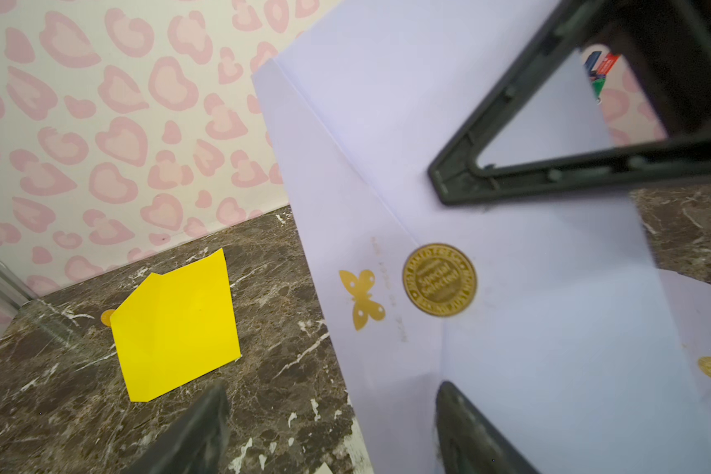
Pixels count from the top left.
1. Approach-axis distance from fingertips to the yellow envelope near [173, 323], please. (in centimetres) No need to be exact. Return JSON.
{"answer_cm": 24}
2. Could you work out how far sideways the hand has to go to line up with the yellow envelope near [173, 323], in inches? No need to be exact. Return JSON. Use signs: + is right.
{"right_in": -9}
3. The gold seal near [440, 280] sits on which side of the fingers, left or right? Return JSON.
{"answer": "right"}
